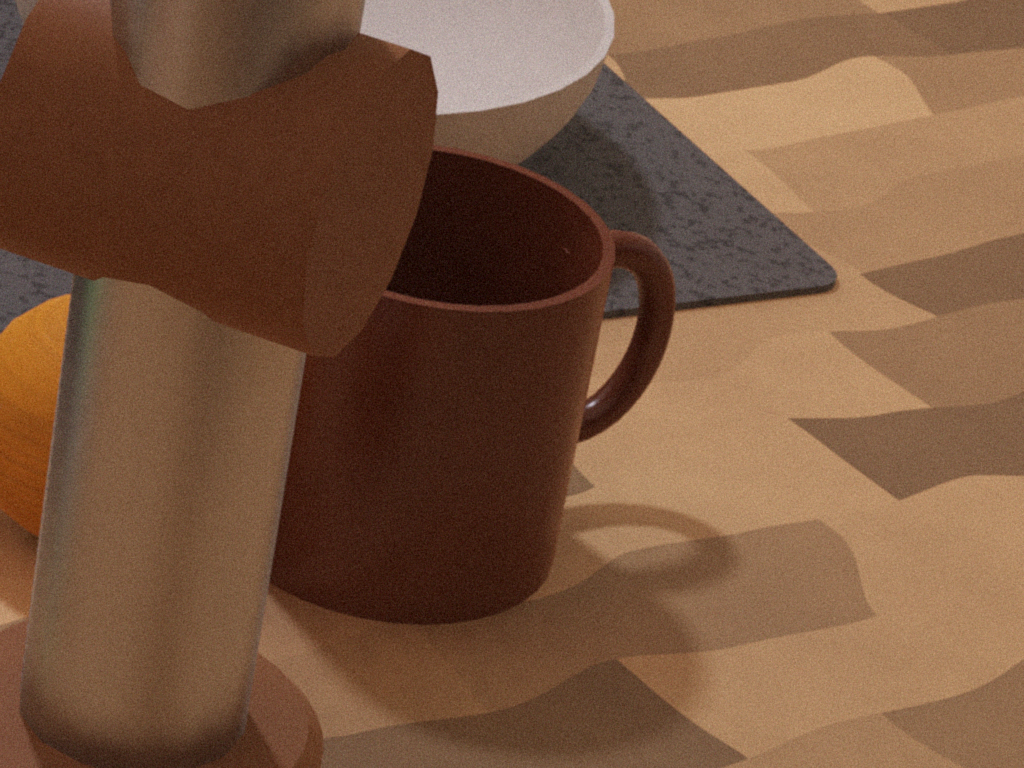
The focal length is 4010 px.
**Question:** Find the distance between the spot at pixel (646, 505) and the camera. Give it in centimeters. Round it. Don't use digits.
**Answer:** One hundred nine centimetres

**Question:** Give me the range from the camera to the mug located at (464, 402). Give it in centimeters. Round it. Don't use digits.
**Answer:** Ninety-eight centimetres

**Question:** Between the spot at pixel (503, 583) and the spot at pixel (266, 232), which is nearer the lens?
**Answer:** The spot at pixel (266, 232)

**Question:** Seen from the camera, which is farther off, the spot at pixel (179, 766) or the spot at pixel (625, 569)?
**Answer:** The spot at pixel (625, 569)

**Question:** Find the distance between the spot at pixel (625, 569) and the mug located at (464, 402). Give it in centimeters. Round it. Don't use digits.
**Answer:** Nine centimetres

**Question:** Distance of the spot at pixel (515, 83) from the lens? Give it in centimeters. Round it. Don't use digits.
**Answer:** One hundred twenty-five centimetres

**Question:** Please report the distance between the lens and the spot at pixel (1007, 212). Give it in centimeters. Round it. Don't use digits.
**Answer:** One hundred twenty-eight centimetres

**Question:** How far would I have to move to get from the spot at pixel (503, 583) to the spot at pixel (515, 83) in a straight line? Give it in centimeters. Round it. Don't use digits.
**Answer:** Twenty-seven centimetres

